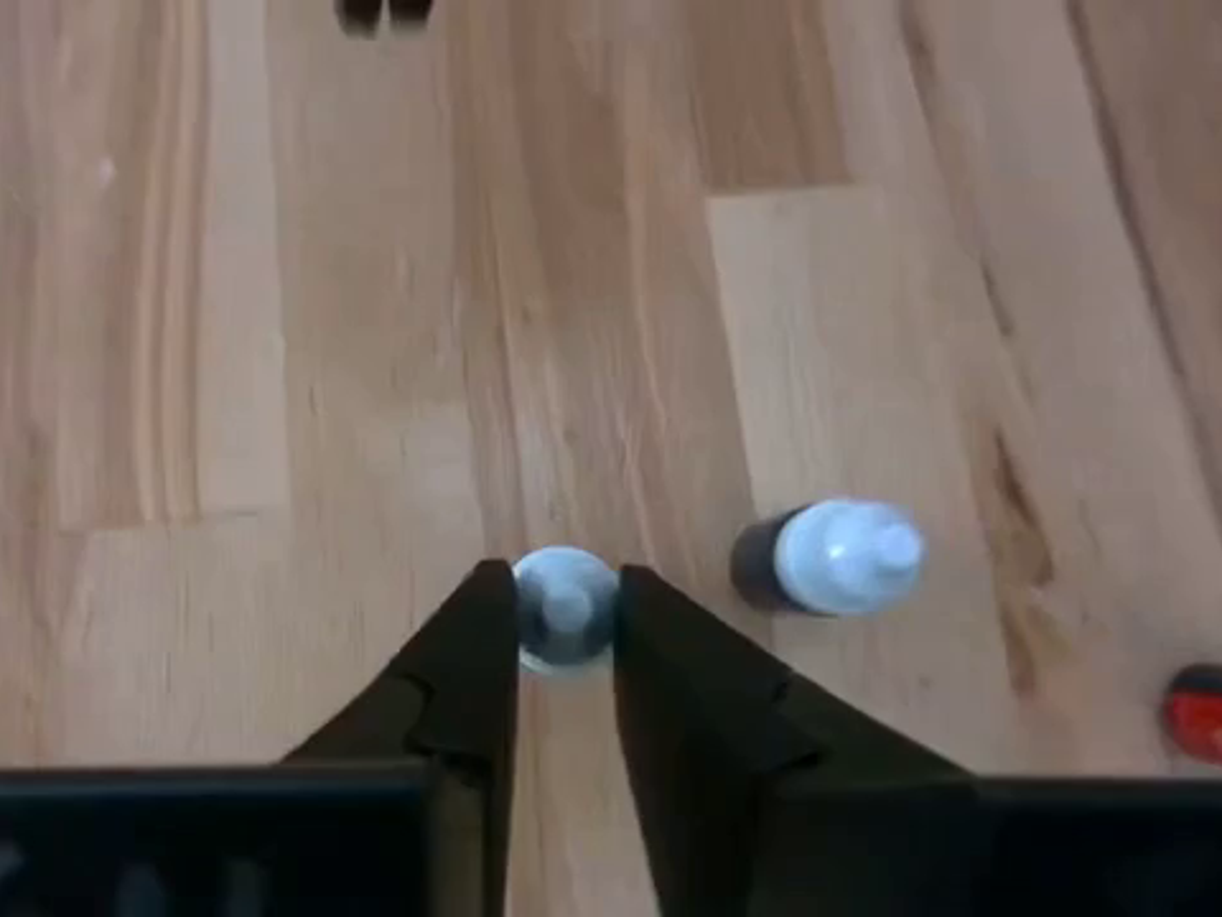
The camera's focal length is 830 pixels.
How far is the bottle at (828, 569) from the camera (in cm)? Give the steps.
Physical size ≈ 1.7 cm
Endpoints: (828, 500), (828, 612)
Size in the image = 612 - 500 = 112 px
Depth = focal length × physical size / size in the image = 830 × 1.7 / 112 = 12.6 cm
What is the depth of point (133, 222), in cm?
16.6
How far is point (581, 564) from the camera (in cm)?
10.2
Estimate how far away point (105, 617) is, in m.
0.152
